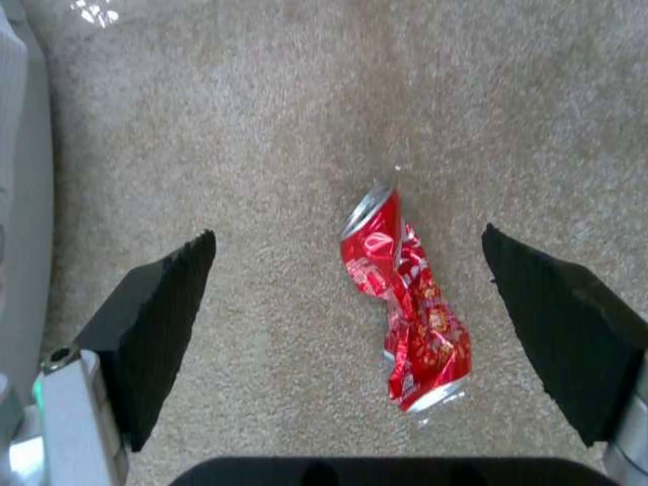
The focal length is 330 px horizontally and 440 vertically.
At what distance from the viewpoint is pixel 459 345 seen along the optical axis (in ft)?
0.766

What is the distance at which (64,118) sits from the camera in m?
0.288

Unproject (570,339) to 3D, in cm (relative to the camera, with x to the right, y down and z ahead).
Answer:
(6.3, 1.8, 8.4)

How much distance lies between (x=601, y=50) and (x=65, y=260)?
1.633ft

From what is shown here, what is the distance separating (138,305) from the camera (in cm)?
8.2

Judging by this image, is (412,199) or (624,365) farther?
(412,199)

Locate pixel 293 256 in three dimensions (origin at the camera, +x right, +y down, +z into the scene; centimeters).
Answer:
(-2.7, 0.7, 28.4)

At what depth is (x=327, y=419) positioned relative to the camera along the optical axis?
0.275 meters

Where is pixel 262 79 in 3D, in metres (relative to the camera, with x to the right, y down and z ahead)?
(-0.056, -0.111, 0.292)

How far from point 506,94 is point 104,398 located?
1.094 ft

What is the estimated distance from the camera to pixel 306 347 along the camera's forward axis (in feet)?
0.914

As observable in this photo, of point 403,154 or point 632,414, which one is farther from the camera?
point 403,154

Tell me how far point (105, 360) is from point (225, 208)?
22.3 centimetres

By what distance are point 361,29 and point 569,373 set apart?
10.75 inches

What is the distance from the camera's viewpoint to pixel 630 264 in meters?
0.287

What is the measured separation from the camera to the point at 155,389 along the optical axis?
0.085 meters

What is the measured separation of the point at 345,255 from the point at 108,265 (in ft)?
0.671

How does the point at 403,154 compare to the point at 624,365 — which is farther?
the point at 403,154

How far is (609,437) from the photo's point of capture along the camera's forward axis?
0.077 meters

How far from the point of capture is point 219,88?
291 mm

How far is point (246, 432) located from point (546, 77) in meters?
0.354
